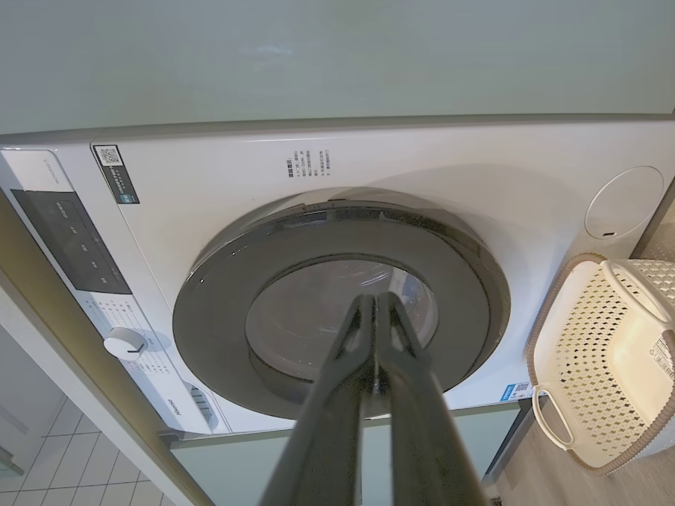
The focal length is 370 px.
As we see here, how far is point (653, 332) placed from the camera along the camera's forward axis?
1.578 ft

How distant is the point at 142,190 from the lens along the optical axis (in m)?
0.38

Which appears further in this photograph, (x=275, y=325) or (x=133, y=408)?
(x=133, y=408)

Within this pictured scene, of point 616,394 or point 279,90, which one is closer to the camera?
point 279,90

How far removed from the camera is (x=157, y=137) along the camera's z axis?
34.9 cm

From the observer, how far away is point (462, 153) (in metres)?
0.38

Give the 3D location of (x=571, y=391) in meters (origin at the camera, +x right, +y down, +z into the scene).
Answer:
(0.384, 0.230, 0.550)

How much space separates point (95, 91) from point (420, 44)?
279 mm

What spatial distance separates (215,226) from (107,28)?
0.636 feet

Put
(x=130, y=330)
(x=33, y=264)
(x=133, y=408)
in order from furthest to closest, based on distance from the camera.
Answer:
(x=133, y=408)
(x=130, y=330)
(x=33, y=264)

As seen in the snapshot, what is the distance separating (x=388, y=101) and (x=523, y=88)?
0.450 feet

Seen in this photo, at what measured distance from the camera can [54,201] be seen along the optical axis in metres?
0.39

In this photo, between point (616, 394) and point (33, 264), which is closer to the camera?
point (33, 264)

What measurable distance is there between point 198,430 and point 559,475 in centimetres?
79.0

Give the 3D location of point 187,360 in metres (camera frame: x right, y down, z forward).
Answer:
(-0.198, 0.143, 0.500)

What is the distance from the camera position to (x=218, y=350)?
20.28 inches

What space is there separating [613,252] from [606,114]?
221 millimetres

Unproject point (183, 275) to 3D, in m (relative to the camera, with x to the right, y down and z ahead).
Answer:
(-0.184, 0.027, 0.453)

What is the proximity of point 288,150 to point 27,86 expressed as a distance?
0.702ft

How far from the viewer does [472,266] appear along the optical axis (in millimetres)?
418

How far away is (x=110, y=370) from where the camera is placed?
1.968 feet

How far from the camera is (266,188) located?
1.274 ft

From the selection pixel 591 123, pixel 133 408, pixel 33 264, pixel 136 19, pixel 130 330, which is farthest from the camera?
pixel 133 408
